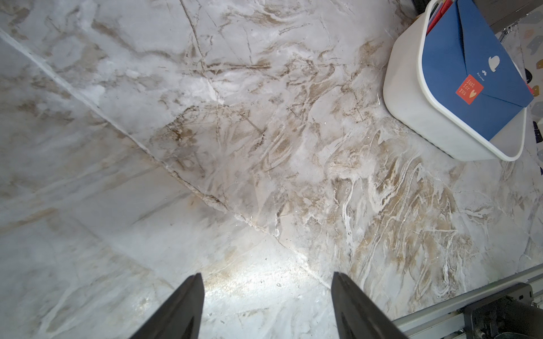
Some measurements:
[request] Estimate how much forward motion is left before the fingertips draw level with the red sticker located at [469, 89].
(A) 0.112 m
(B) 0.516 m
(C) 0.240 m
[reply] (C) 0.240 m
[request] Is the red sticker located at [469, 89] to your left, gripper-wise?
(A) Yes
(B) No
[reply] (B) No
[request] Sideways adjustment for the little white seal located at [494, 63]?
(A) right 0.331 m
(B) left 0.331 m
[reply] (A) right 0.331 m
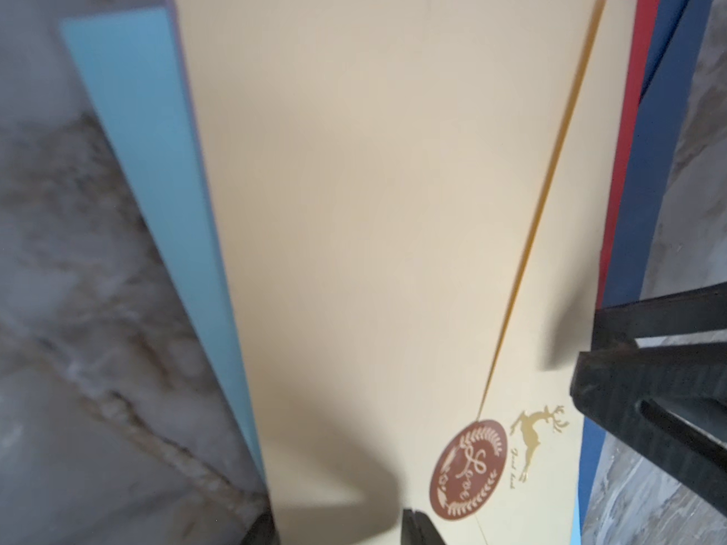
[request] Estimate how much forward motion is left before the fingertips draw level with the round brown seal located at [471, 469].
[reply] 0.012 m
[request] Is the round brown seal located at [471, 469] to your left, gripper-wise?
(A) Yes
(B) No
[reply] (B) No
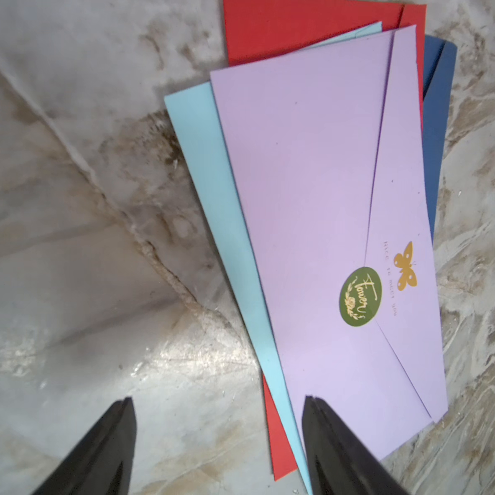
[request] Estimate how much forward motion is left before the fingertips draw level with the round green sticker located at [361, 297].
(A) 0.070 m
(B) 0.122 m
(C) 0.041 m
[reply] (A) 0.070 m
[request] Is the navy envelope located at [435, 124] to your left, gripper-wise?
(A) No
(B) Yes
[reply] (A) No
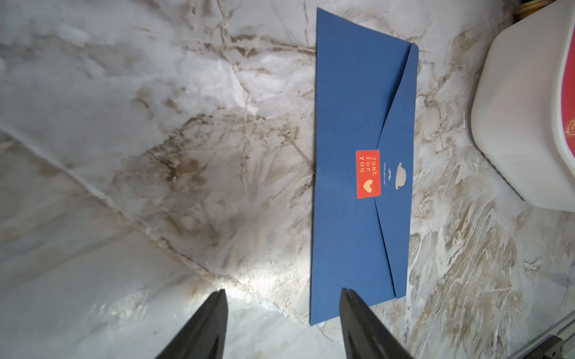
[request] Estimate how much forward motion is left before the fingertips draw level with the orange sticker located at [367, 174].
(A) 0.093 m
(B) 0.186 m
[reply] (A) 0.093 m
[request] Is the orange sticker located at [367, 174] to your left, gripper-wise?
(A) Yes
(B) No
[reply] (B) No
